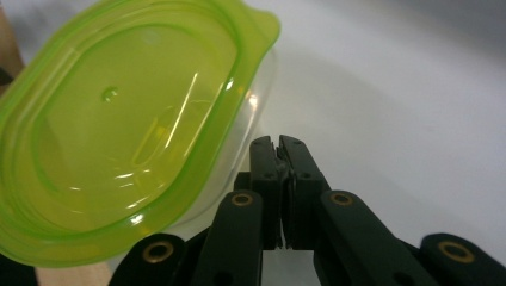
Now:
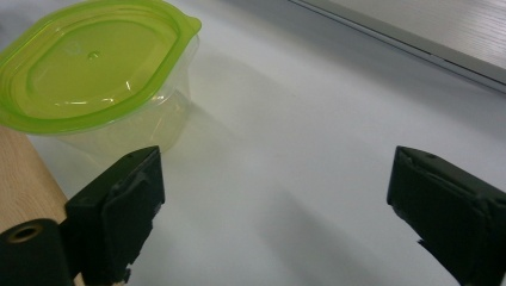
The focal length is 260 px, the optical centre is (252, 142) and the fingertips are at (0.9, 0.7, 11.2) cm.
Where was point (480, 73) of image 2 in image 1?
out of view
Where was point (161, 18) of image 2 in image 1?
[208, 12]
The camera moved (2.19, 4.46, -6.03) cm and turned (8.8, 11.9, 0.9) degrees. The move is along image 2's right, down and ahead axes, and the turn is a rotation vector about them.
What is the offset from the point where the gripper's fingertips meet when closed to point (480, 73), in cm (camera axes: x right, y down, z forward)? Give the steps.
Match in image 1: out of view, so can't triangulate
Depth by eye: about 18.0 cm
Right of the camera: about 15.9 cm
Down from the camera: about -4.9 cm
Offset = (right, down, depth) - fingertips = (15.9, -4.9, 18.0) - (0.9, 0.7, 11.2) = (15.0, -5.6, 6.8) cm
If I closed now, would that point be between the fingertips? no
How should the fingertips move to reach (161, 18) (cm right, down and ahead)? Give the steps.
Match in image 1: (208, 12)
Lens distortion: small
Corrected for the turn = (208, 12) rotated by (-8.8, -11.9, -0.9) degrees = (152, 54)
Disparity in y = 54 - 18 = 36 px
Pixels from centre = 54 - 142 = -88 px
Depth = (focal length * move down - pixels from centre * move ahead) / disparity = (260 * 4.46 - (-88) * (-6.03)) / 36 = (1159.6 - 530.64) / 36 = 628.96 / 36 = 17.5 cm
Right of the camera = (x - centre x) * depth / focal length = (161 - 252) * 17.5 / 260 = -6.1 cm
Down from the camera = (y - centre y) * depth / focal length = (18 - 142) * 17.5 / 260 = -8.3 cm
Offset = (right, down, depth) - fingertips = (-6.1, -8.3, 17.5) - (0.9, 0.7, 11.2) = (-7.0, -9.0, 6.3) cm
If I closed now, would that point be between the fingertips? no
